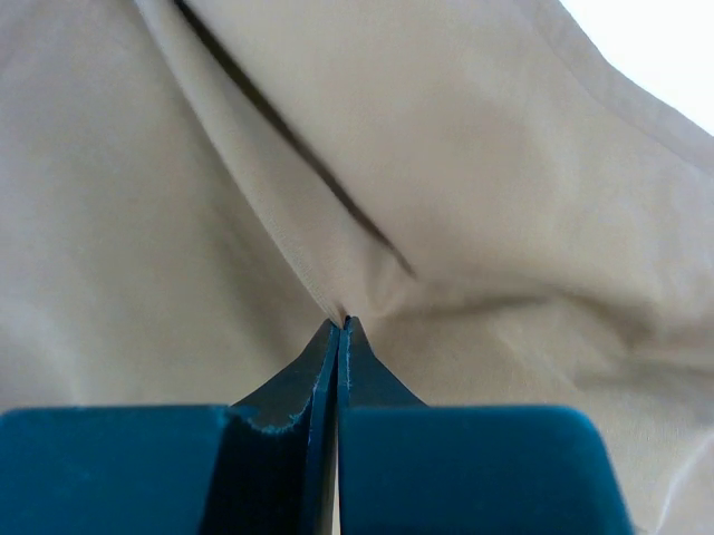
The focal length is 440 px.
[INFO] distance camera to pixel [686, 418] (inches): 8.5
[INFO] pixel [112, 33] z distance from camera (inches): 7.9
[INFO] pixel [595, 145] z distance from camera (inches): 8.0
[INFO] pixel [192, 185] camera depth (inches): 8.4
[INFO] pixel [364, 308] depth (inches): 8.3
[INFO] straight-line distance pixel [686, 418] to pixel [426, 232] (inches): 6.3
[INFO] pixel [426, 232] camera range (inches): 8.1
